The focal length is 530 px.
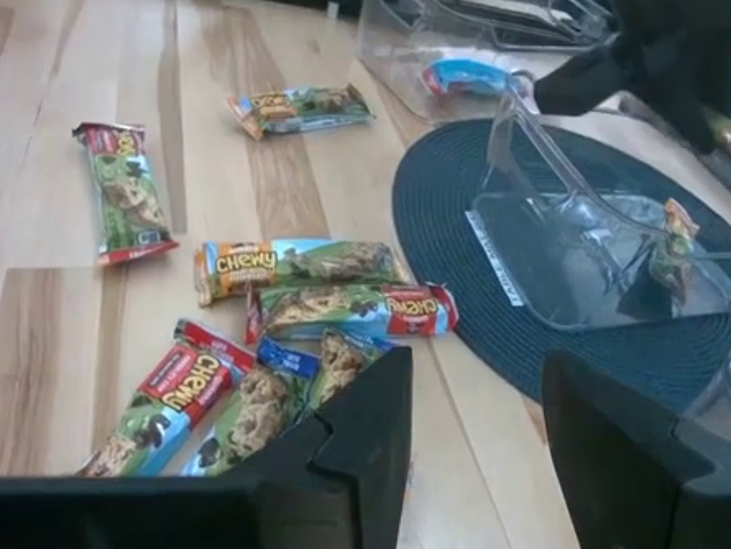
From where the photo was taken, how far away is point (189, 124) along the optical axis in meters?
0.425

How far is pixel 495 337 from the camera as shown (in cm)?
34.0

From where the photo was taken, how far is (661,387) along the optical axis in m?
0.339

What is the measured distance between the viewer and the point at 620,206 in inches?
19.30

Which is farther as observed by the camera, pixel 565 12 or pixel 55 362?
pixel 565 12

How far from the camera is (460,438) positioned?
0.285 meters

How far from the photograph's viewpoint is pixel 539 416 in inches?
12.00

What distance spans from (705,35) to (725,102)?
0.050 metres

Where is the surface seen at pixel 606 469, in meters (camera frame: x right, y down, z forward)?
(0.034, 0.028, 0.072)

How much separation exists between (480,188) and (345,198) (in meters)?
0.125

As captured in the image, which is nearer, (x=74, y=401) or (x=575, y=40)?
(x=74, y=401)

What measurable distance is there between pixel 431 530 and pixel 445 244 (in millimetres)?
206

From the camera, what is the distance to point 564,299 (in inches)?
14.82

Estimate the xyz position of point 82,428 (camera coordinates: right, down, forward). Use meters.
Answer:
(-0.124, 0.068, 0.251)

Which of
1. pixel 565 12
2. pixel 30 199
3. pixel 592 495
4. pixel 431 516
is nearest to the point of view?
pixel 592 495

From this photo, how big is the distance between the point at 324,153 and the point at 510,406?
0.249 meters

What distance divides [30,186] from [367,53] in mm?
347

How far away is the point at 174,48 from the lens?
0.500 m

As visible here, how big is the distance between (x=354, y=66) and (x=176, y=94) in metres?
0.192

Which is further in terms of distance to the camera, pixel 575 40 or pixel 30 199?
pixel 575 40

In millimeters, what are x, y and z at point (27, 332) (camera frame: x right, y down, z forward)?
(-163, 28, 278)

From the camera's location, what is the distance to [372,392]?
0.273 ft

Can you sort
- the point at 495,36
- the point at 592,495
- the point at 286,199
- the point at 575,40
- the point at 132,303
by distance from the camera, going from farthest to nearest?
the point at 575,40
the point at 495,36
the point at 286,199
the point at 132,303
the point at 592,495
